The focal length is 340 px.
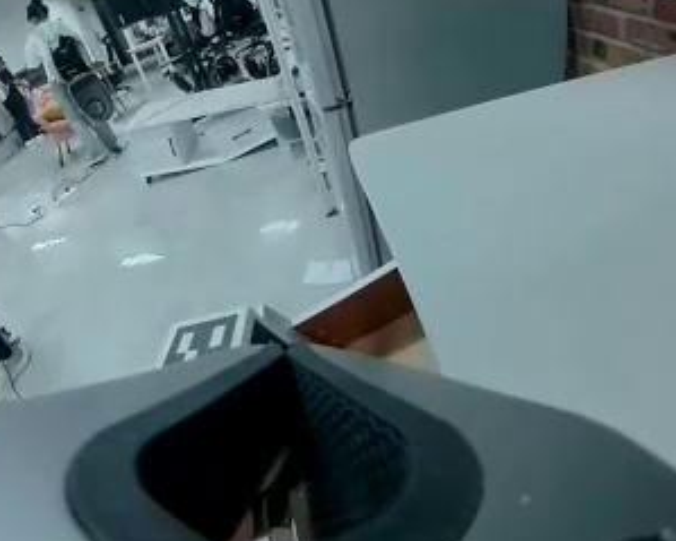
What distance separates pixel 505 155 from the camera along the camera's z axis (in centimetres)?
28.3

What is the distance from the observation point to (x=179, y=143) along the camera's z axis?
186.6 cm

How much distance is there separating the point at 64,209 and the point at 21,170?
189.9 cm

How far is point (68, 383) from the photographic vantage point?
1.13 meters

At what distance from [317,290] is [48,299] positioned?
144.0cm

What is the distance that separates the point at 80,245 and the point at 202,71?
186.9 cm

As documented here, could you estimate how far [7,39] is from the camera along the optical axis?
2.38m

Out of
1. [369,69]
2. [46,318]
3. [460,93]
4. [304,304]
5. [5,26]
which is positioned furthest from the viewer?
[5,26]

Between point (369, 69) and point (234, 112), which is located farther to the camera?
point (234, 112)

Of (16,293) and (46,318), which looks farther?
(16,293)

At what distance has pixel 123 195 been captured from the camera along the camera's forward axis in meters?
1.98

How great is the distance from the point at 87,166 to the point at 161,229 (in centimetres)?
168.6

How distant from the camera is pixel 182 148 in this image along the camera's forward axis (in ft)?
6.23

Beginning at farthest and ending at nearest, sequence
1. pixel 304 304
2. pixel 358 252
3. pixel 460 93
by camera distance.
pixel 304 304 → pixel 358 252 → pixel 460 93

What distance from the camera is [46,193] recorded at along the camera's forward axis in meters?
2.29

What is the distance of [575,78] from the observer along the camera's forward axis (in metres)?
0.63

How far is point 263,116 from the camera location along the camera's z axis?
183.2cm

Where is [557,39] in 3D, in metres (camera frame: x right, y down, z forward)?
(0.461, -0.427, 0.534)

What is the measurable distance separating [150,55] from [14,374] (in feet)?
12.17

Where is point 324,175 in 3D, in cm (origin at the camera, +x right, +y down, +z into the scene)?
(-4.9, -36.3, 128.3)

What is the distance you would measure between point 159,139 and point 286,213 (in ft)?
3.50

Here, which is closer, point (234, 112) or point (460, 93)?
point (460, 93)

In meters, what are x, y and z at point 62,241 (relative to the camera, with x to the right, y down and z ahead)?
(-1.735, -0.099, 1.778)
